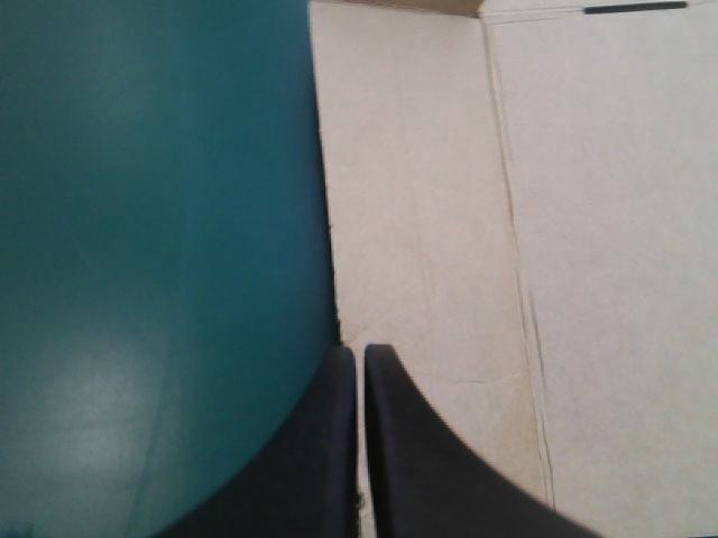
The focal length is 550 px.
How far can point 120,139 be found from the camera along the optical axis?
0.298 meters

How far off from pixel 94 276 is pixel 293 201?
0.353 ft

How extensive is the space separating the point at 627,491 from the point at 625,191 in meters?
0.150

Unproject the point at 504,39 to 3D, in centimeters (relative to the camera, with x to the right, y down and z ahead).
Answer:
(8.3, -11.2, 30.8)

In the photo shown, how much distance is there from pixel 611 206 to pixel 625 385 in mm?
91

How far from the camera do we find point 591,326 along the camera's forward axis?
28.4cm

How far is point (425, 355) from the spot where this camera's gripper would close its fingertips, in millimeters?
166

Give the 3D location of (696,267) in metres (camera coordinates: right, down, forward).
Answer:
(0.176, 0.013, 0.289)

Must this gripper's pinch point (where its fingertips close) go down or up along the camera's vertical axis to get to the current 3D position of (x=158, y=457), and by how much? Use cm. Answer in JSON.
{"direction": "down", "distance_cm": 7.3}

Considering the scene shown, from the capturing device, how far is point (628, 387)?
0.279 m

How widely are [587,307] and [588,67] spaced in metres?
0.131

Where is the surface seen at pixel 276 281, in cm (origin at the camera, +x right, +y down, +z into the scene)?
(-4.0, 2.1, 28.5)

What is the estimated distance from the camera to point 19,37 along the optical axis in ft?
1.007

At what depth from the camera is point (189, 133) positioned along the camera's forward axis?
299 millimetres

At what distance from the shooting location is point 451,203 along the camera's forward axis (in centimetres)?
29.3

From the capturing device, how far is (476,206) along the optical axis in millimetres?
292

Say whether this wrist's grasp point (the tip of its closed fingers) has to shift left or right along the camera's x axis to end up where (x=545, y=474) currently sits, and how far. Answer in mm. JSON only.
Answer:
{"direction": "right", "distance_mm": 91}

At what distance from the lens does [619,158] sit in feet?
0.976

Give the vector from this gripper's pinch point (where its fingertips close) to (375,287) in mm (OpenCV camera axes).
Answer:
(9, -8, 164)

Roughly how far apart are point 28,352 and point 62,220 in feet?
0.223

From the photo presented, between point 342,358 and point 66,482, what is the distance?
0.745 feet

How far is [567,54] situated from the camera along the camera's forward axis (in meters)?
0.307
